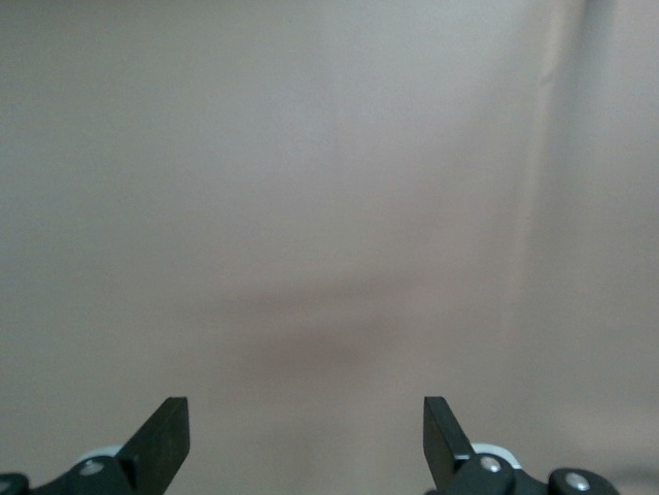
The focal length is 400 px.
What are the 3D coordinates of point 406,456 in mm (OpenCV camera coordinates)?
(120, 332, 645)

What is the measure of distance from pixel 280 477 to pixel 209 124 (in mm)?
558

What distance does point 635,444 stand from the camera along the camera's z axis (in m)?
0.658

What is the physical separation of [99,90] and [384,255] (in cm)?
46.2

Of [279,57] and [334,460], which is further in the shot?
[334,460]

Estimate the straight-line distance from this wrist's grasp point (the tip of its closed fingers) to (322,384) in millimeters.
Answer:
479

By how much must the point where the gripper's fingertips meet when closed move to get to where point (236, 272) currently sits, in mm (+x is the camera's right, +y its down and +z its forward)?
(-132, -32, 427)

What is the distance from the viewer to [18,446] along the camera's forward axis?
2.026 feet

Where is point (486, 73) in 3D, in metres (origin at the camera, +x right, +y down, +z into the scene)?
(0.218, -0.252, 0.561)

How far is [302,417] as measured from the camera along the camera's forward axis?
0.628m

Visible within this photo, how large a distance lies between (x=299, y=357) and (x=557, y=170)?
47.7 centimetres

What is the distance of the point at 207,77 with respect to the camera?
0.549 m

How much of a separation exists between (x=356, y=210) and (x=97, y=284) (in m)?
0.397

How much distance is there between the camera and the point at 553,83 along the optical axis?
0.566 meters

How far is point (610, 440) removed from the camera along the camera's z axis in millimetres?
654

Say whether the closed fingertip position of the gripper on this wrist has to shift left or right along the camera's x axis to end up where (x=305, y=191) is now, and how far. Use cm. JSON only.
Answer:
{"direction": "left", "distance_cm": 2.9}

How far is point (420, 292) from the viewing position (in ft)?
1.985

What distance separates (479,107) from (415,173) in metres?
0.130

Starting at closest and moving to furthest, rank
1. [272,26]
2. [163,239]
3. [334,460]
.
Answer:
[272,26]
[163,239]
[334,460]

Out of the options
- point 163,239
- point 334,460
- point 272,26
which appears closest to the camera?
point 272,26

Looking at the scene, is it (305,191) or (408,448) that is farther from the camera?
(408,448)

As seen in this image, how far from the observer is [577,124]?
1.890ft

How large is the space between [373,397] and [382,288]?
17.7cm

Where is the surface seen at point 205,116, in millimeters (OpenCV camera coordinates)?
(-178, -190, 556)

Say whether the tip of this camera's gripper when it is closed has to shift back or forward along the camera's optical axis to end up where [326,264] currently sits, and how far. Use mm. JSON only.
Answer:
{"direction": "forward", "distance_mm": 429}

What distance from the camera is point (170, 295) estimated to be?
59.2 cm

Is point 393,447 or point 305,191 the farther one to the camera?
point 393,447
